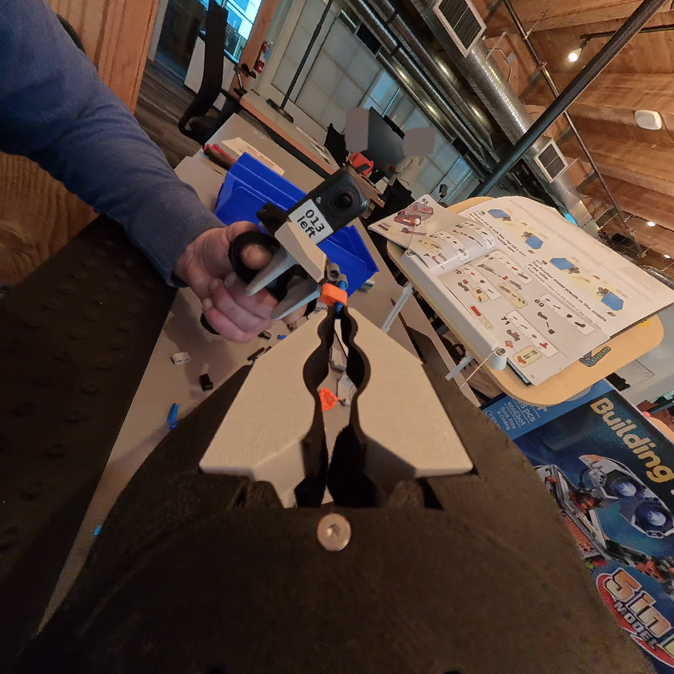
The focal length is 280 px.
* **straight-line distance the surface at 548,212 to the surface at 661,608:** 52.5 centimeters
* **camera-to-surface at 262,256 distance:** 20.6 centimeters
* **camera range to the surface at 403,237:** 45.8 centimeters
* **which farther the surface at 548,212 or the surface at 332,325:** the surface at 548,212
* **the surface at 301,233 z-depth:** 18.7 centimeters
